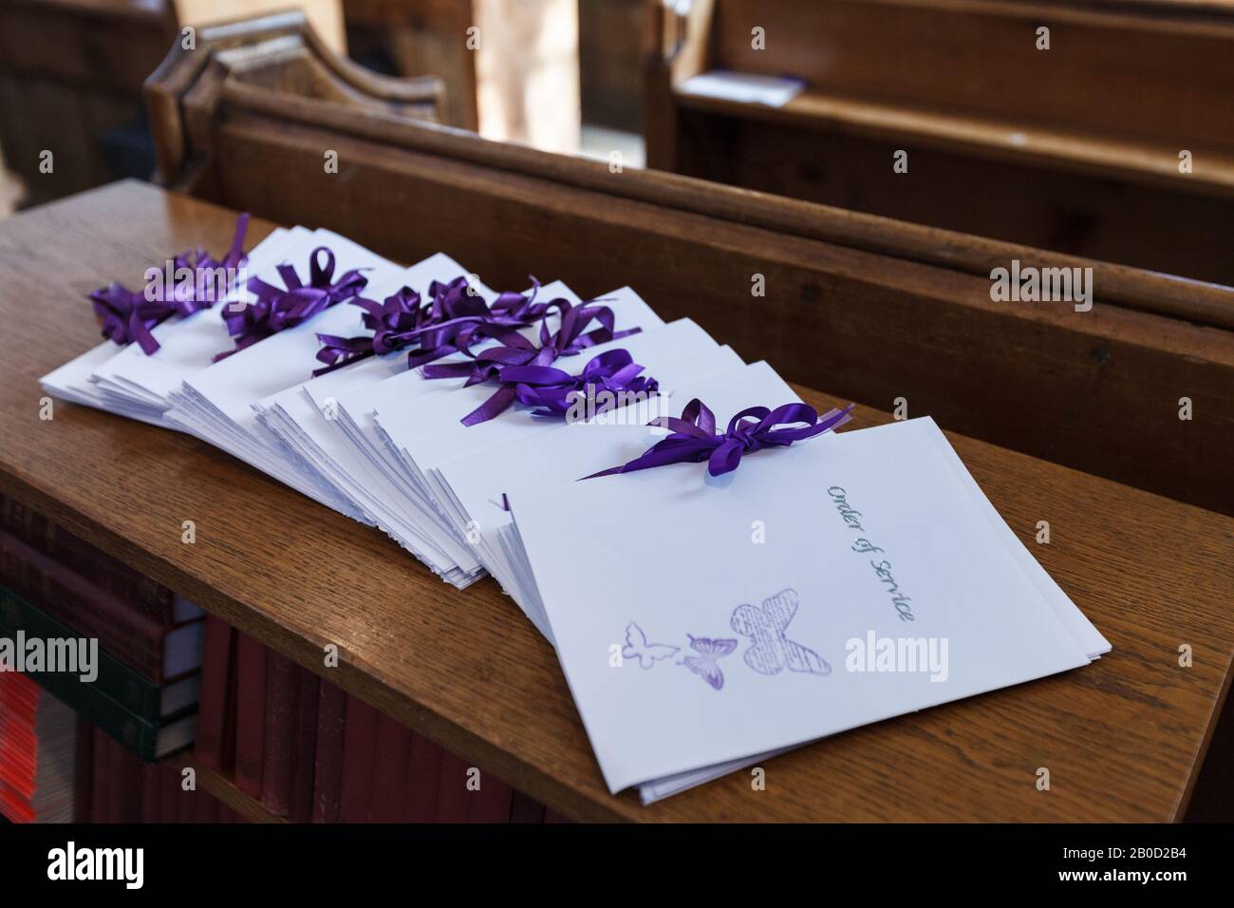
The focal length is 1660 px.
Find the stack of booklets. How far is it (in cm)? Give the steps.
Pixel: (606, 494)
Edges: (95, 294), (1080, 665)
Apparent span = √((1080 − 95)² + (665 − 294)²) = 1053 px
True span ≈ 43.0 cm
Distance from the camera = focal length × true span ÷ apparent span = 1660 × 43.0 ÷ 1053 = 67.8 cm
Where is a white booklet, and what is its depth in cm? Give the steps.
Pixel: (785, 600)
Edges: (548, 615), (1052, 586)
Apparent span = √((1052 − 548)² + (615 − 586)²) = 505 px
True span ≈ 19.0 cm
Distance from the camera = focal length × true span ÷ apparent span = 1660 × 19.0 ÷ 505 = 62.5 cm
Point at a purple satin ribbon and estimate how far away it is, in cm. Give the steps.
Pixel: (733, 440)
Edges: (583, 477), (854, 406)
Apparent span = √((854 − 583)² + (477 − 406)²) = 280 px
True span ≈ 11.7 cm
Distance from the camera = focal length × true span ÷ apparent span = 1660 × 11.7 ÷ 280 = 69.4 cm
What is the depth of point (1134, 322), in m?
0.75
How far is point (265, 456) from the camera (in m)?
0.72
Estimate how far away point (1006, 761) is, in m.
0.58
